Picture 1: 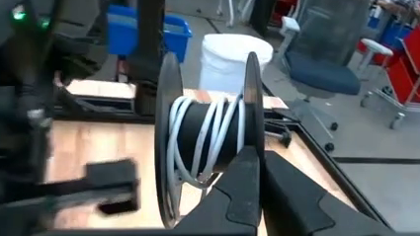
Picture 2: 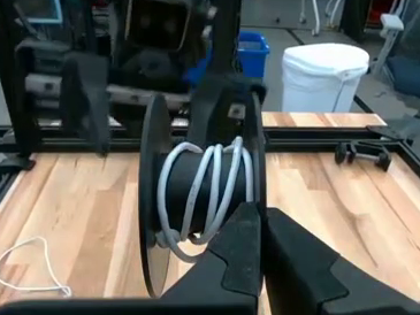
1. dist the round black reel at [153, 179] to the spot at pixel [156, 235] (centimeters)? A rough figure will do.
About 2 centimetres
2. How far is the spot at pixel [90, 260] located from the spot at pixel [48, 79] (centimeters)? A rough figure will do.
About 29 centimetres
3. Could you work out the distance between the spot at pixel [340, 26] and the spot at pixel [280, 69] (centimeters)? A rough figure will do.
About 152 centimetres
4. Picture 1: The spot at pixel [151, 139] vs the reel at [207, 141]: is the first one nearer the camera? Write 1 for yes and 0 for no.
0
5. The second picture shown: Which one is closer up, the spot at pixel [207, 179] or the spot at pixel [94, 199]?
The spot at pixel [207, 179]
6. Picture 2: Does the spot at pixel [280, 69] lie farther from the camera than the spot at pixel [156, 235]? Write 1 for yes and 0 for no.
1
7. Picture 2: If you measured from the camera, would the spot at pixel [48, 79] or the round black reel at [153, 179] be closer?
The round black reel at [153, 179]
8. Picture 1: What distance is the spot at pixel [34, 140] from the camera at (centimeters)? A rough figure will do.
About 21 centimetres
